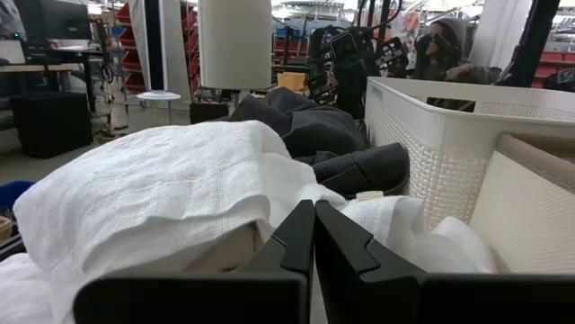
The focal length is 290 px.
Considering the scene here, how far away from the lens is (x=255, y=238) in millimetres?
128

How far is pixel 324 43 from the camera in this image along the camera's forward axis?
543mm

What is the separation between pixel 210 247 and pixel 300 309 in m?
0.10

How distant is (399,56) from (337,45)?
0.12 meters

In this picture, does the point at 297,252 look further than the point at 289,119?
No

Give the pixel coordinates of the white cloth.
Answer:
(171, 180)

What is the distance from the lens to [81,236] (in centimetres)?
12.5

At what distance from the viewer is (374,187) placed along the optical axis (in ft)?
0.87

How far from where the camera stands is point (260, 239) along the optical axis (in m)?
0.13

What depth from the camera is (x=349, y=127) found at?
360 millimetres

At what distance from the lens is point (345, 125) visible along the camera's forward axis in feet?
1.18

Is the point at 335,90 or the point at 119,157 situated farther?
the point at 335,90

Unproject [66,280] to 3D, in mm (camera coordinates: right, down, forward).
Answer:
(-97, 51, 126)

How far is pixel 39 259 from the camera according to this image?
13.7cm

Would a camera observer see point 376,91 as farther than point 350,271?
Yes

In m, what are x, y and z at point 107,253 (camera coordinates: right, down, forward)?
(-0.073, 0.035, 0.115)

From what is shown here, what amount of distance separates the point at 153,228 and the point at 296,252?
80 millimetres
